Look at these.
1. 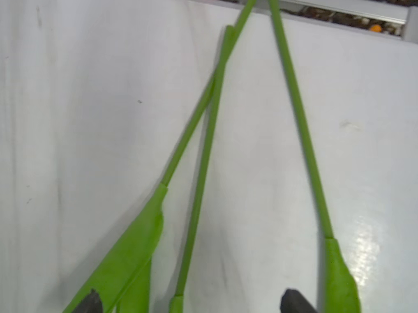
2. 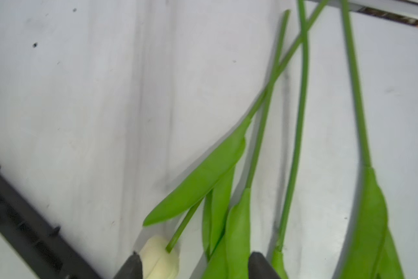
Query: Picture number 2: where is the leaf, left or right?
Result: right
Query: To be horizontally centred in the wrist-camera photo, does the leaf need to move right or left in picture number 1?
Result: right
